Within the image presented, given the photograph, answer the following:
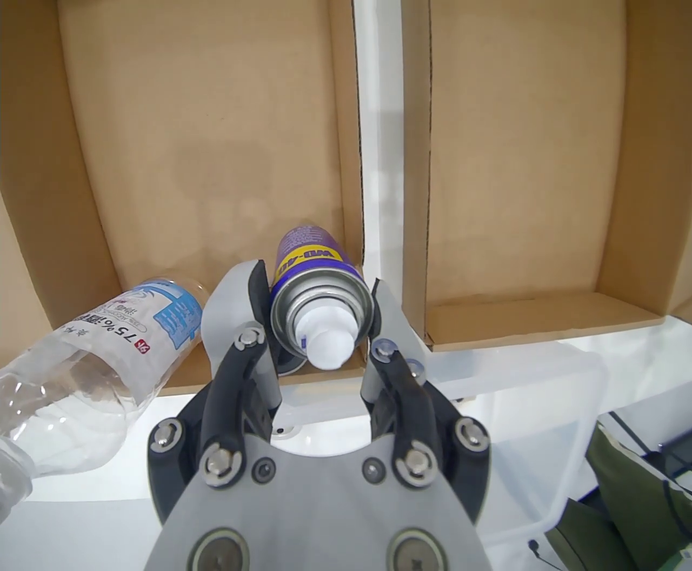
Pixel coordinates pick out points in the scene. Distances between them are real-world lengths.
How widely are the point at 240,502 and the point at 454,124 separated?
0.257m

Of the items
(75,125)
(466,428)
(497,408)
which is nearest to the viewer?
(466,428)

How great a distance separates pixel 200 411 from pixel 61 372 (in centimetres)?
7.7

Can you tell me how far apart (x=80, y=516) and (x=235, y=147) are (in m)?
0.535

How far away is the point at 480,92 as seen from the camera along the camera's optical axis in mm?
192

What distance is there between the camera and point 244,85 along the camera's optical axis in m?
0.183

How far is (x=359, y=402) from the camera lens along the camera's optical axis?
159 millimetres

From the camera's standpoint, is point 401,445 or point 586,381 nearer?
point 401,445

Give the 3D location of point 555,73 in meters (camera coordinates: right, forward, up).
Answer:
(0.184, 0.188, 0.174)

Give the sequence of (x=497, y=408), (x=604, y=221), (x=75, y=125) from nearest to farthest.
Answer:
1. (x=75, y=125)
2. (x=604, y=221)
3. (x=497, y=408)

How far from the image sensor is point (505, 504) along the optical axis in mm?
241

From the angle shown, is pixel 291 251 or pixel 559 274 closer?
pixel 291 251

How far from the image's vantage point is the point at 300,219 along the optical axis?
0.703 feet

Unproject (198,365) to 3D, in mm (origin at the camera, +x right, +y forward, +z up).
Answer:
(-103, 204, -62)

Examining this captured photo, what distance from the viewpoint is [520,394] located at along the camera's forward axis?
0.258 m

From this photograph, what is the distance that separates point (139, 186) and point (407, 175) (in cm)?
21.2

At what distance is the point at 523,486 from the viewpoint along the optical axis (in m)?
0.245

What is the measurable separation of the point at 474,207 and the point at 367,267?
105 mm

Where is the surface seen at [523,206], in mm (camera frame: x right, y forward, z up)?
(172, 221, 72)

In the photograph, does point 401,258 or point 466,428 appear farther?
point 401,258

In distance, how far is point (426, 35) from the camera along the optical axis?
0.130 meters

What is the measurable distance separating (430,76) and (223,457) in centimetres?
18.9

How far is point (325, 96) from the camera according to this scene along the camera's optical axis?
7.38 inches
